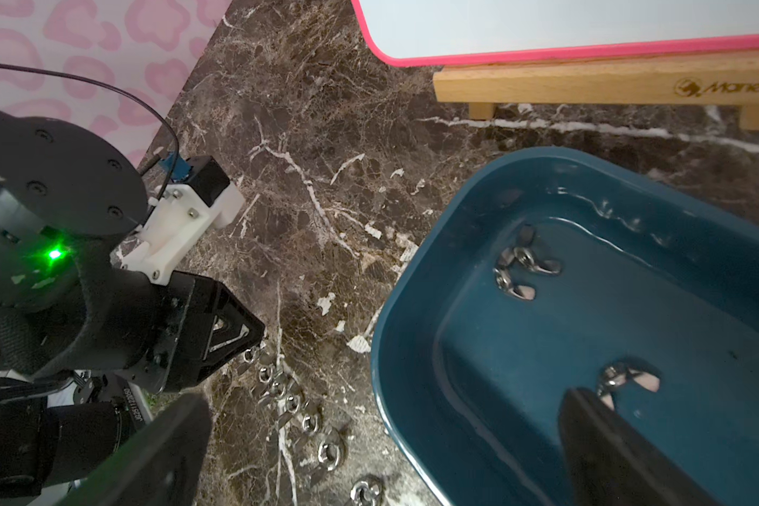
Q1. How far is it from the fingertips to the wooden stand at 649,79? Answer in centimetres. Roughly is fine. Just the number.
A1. 19

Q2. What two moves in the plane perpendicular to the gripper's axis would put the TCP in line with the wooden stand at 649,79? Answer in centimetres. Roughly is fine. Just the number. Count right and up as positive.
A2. [13, 6]

